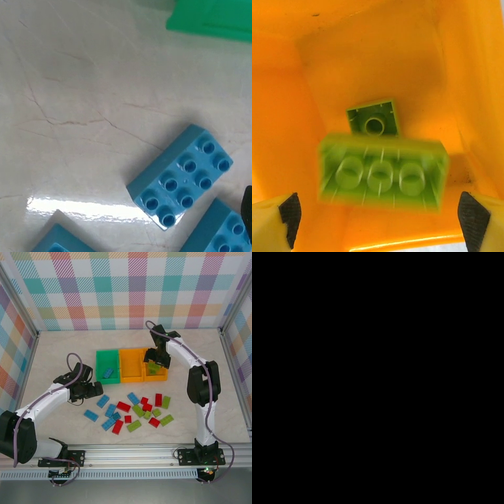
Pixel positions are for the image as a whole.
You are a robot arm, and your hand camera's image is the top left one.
1. How far do I shift left or right to line up with the blue brick seen at (180, 175)?
right 3.9 centimetres
2. Tell me the along-axis distance from the gripper's tips to the blue brick seen at (180, 175).
approx. 5.5 centimetres
